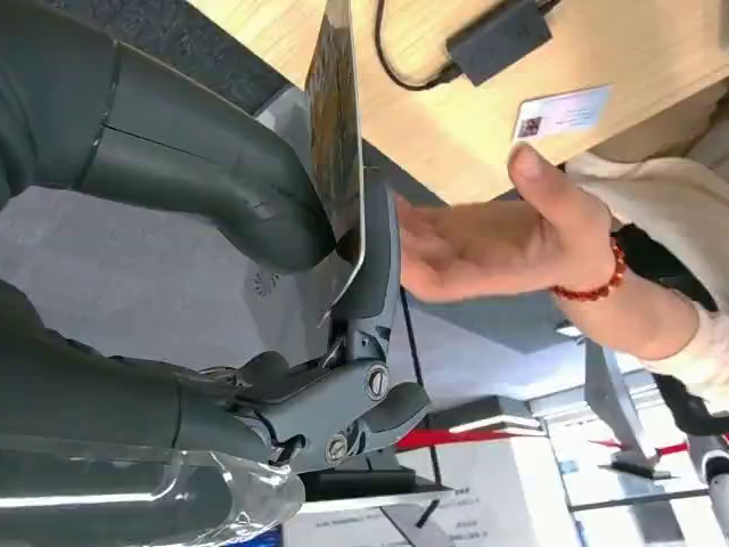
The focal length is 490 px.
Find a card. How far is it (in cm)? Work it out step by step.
Position in the image: (565, 113)
Edges: (516, 122), (605, 105)
Apparent size = sqrt((605 - 516)^2 + (122 - 105)^2) = 91 px
Physical size: about 8.9 cm
Distance from the camera = focal length * physical size / apparent size = 490 * 8.9 / 91 = 47.9 cm
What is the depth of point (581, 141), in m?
0.531
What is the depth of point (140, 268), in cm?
211.9
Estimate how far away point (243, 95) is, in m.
1.333
